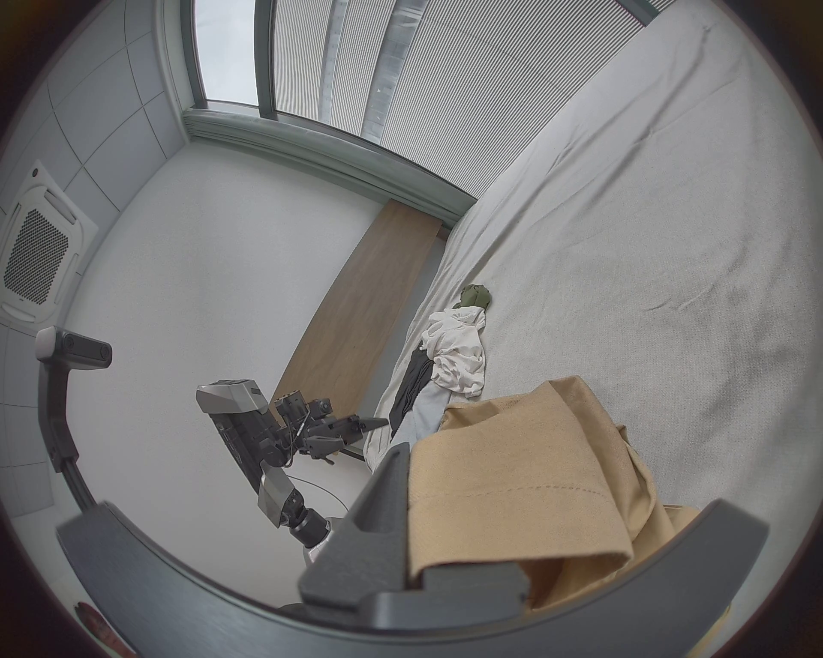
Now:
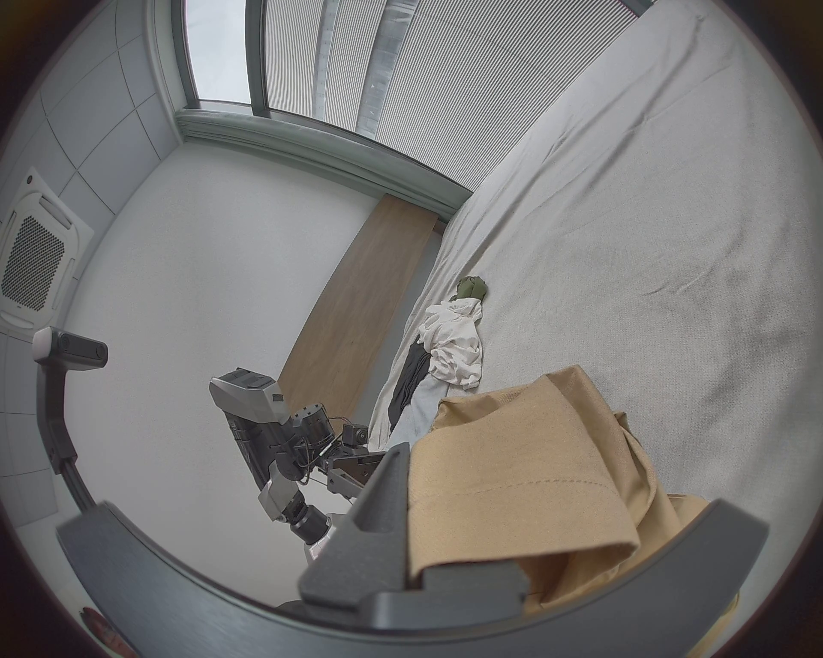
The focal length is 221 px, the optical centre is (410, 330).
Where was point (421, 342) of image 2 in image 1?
[423, 349]
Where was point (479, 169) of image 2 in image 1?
[483, 176]
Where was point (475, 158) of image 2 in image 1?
[480, 165]
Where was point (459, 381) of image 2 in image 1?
[462, 389]
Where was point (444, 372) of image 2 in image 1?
[446, 379]
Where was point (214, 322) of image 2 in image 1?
[216, 323]
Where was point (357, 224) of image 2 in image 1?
[361, 229]
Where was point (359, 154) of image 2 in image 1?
[364, 159]
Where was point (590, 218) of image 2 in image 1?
[594, 231]
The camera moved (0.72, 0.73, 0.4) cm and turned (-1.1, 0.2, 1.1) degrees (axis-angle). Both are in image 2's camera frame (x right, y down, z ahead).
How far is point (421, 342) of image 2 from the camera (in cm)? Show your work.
Same point in image 1: (423, 349)
Lens distortion: small
Without the rotation = (423, 349) rotated by (1.1, -0.2, -1.1) degrees = (423, 344)
Disparity in x = 423 − 421 = 2 px, too small to triangulate
Depth ≈ 68.7 cm
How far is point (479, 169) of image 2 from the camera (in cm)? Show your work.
Same point in image 1: (483, 176)
Lens distortion: too large to triangulate
Depth ≈ 106.1 cm
